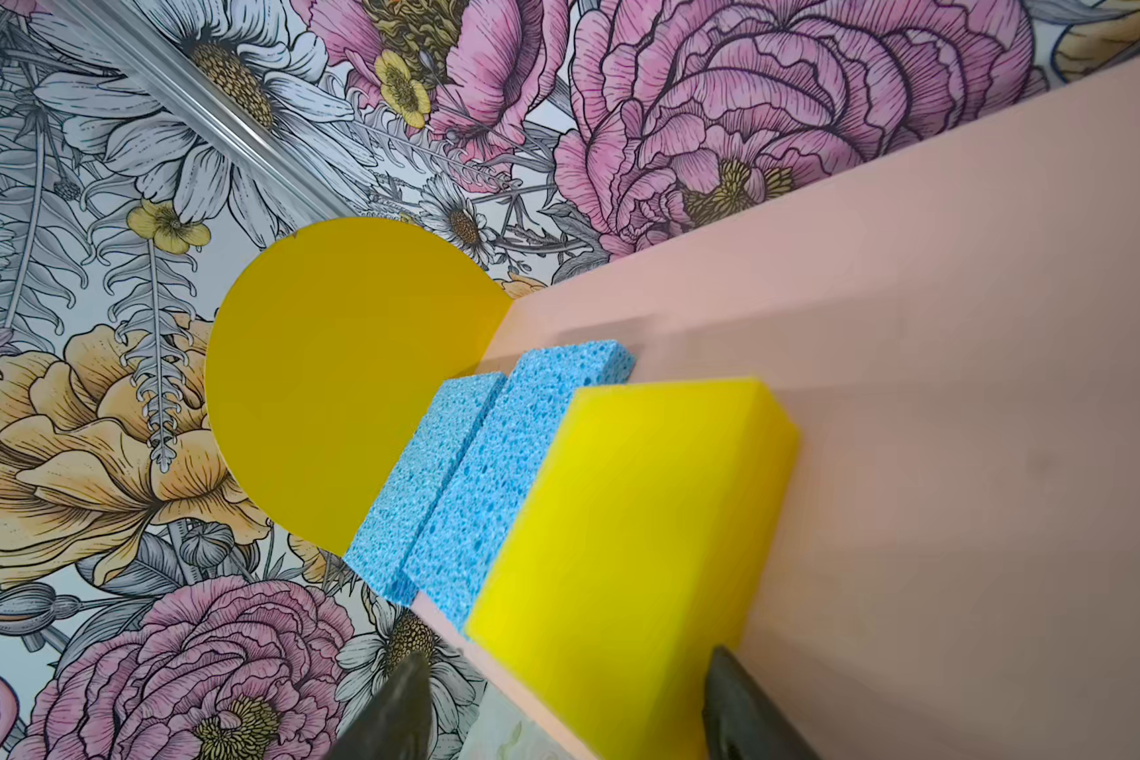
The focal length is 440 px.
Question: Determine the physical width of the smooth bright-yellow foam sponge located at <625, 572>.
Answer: It measures about 6.8 cm.

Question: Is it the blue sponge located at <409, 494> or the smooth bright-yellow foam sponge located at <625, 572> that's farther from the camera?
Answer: The blue sponge lies farther out.

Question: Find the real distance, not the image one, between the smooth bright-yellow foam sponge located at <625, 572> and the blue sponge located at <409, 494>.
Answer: The distance is about 17.1 cm.

